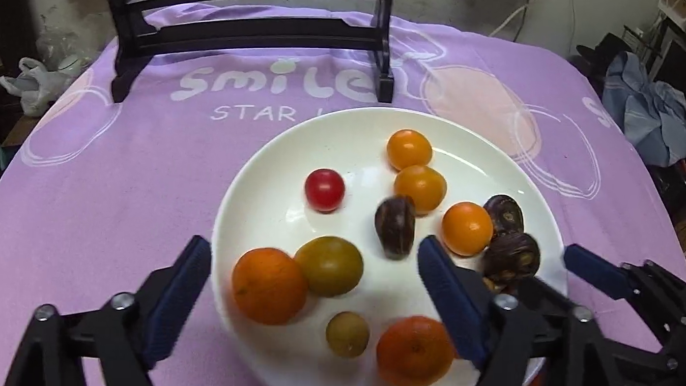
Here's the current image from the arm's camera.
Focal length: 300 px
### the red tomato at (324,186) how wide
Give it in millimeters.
28

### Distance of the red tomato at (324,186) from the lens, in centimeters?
21.1

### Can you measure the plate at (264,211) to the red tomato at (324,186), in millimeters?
47

